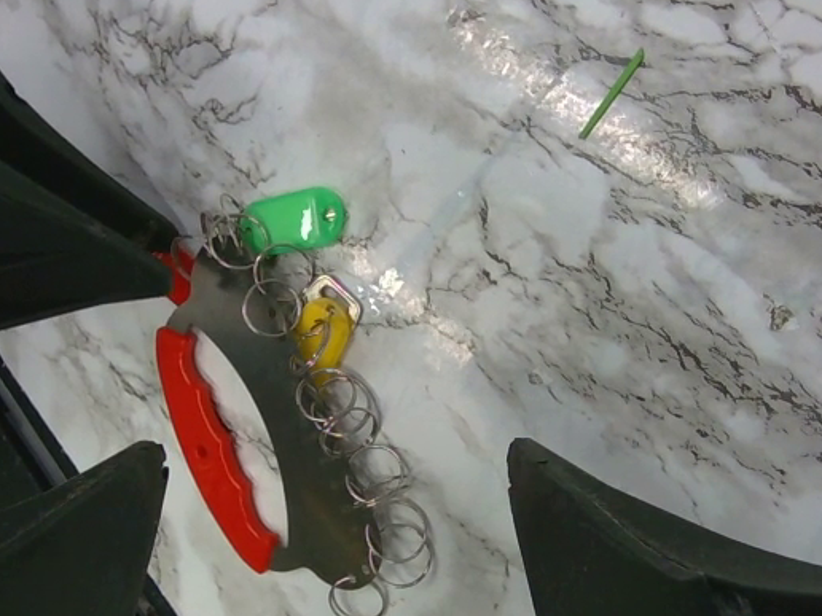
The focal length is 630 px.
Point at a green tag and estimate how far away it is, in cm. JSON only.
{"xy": [306, 220], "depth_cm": 23.7}
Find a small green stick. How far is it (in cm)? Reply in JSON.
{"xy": [638, 58], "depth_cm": 18.0}
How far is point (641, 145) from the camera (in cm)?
18.2
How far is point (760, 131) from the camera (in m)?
0.167
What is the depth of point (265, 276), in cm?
25.3
